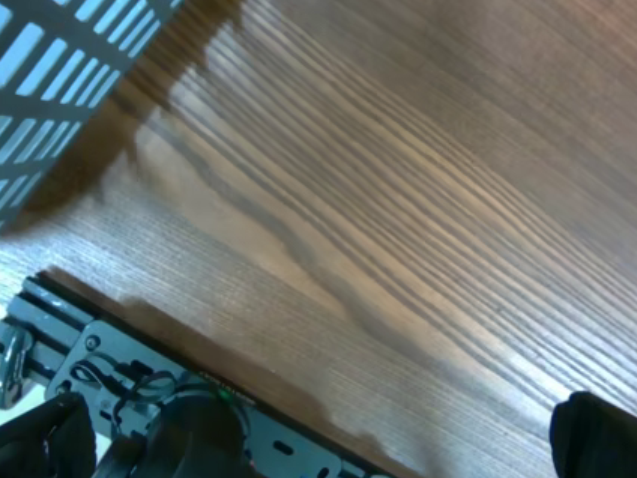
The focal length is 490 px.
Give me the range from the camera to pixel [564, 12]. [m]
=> 0.338
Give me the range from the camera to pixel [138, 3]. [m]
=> 0.224
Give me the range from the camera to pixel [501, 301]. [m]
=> 0.360
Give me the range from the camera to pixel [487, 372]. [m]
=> 0.366
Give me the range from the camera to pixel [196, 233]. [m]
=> 0.339
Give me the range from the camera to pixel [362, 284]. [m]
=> 0.352
